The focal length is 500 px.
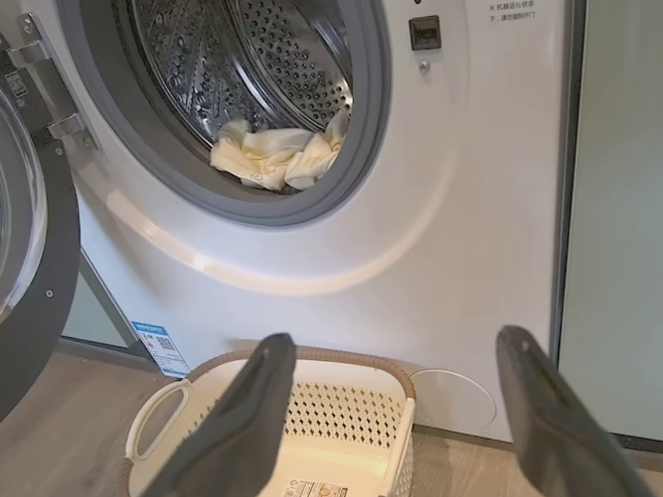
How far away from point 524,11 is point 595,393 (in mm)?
362

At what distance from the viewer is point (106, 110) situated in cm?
54.2

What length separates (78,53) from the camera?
1.690ft

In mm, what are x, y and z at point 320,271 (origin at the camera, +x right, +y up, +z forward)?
(-11, -25, 544)

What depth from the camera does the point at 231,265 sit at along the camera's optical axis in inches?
23.63

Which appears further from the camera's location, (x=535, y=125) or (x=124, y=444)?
(x=124, y=444)

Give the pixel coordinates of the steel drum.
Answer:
[228, 31]

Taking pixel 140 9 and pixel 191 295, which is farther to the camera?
pixel 191 295

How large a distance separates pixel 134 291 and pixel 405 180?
0.444 metres

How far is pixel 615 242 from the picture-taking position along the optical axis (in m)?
0.361

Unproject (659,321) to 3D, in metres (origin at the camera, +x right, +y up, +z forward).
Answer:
(0.278, -0.061, 0.382)

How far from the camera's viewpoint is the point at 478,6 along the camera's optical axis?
31.5 centimetres

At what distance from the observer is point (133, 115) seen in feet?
1.794

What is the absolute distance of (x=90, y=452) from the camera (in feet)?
2.521

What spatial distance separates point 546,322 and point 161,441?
430 mm

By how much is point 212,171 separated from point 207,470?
0.534 meters

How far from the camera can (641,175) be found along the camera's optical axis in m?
0.325

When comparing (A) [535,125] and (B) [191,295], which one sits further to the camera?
(B) [191,295]
